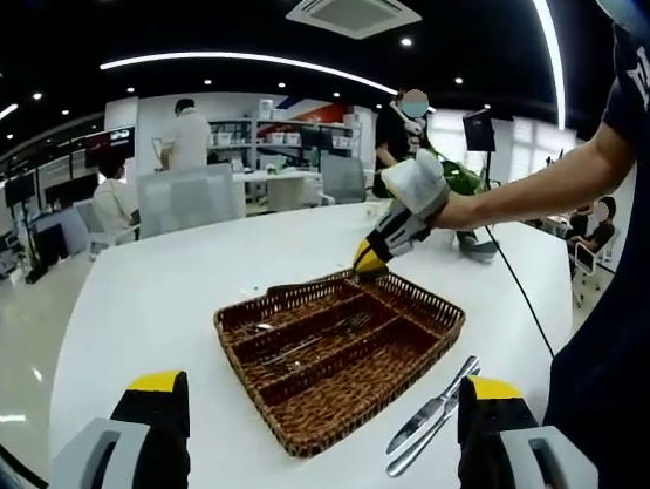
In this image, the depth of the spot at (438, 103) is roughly 426.5 centimetres.
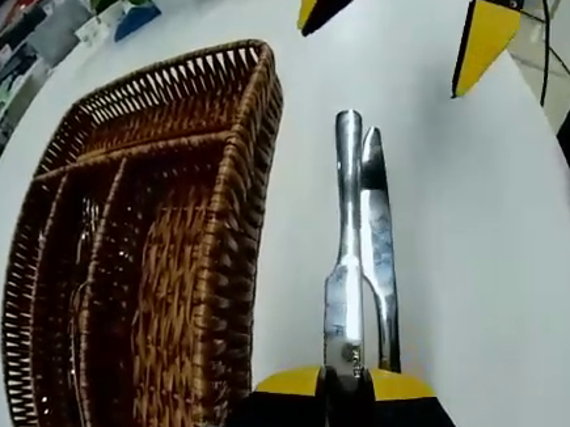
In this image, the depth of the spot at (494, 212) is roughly 13.6 centimetres.
